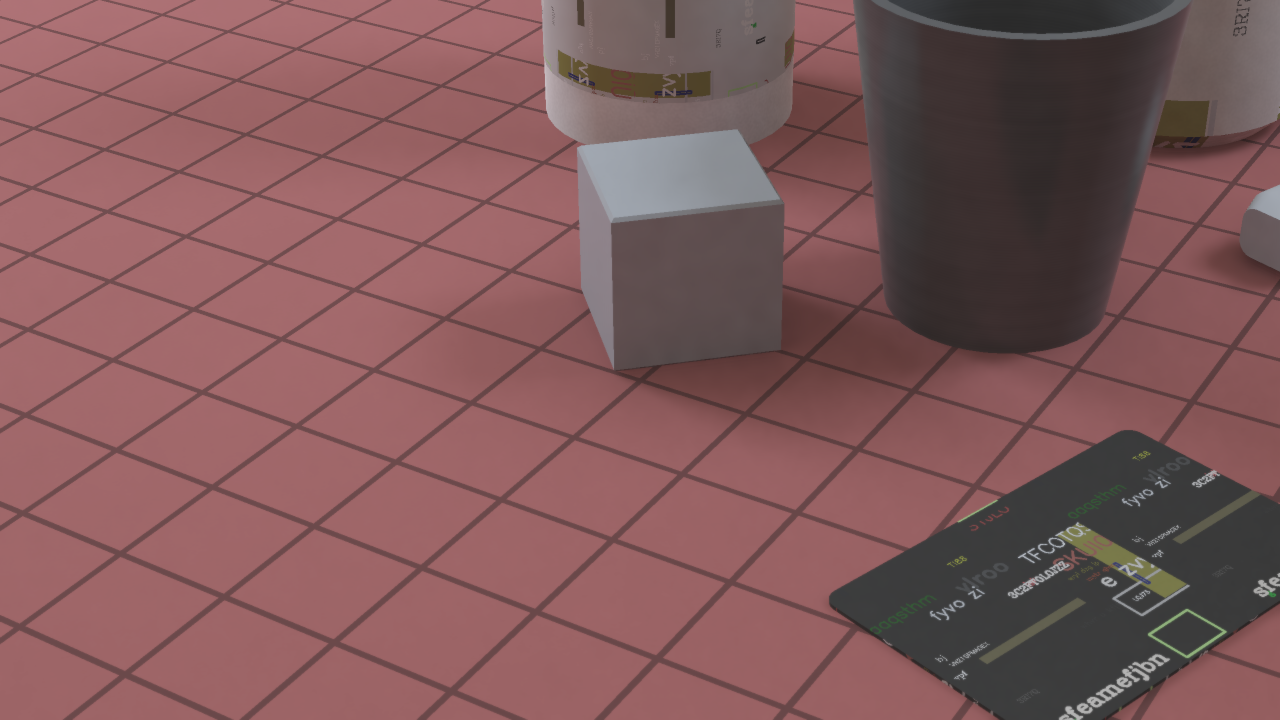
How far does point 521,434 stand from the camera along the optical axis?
42.9 cm

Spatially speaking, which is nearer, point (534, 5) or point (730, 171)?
point (730, 171)

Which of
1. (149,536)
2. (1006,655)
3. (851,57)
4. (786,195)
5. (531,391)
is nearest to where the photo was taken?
(1006,655)

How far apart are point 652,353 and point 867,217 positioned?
0.086 metres

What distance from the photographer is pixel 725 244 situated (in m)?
0.439

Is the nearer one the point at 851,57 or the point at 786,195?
the point at 786,195

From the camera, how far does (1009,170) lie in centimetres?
42.5

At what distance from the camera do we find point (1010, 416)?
433 mm

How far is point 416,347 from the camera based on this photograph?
459mm

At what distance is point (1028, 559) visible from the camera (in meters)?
0.390

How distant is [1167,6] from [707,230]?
0.106 meters

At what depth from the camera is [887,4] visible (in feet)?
1.384

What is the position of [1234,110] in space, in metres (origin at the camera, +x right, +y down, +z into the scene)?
(0.148, -0.062, 0.529)

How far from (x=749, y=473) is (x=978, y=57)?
92mm

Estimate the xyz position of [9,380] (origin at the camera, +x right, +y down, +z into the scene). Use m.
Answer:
(-0.133, 0.004, 0.450)

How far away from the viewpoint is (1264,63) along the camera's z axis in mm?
526

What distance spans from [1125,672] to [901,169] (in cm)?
12.4

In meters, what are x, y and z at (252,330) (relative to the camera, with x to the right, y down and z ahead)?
(-0.085, -0.006, 0.466)

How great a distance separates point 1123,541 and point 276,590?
0.512 feet

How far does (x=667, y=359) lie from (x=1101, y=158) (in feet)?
0.323

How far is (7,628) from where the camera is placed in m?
0.377

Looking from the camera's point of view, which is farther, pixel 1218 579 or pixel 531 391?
pixel 531 391

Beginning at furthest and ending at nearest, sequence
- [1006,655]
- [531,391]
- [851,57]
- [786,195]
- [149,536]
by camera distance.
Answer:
[851,57] → [786,195] → [531,391] → [149,536] → [1006,655]
